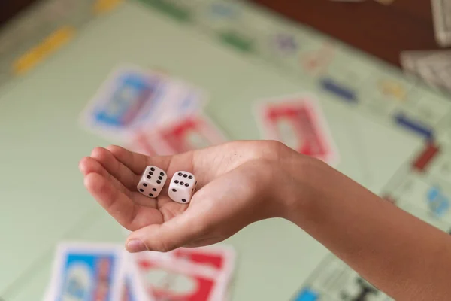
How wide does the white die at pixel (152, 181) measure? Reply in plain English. It measures about 0.5 in.
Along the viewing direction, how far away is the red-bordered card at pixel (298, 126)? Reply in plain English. 27.7 in or so.
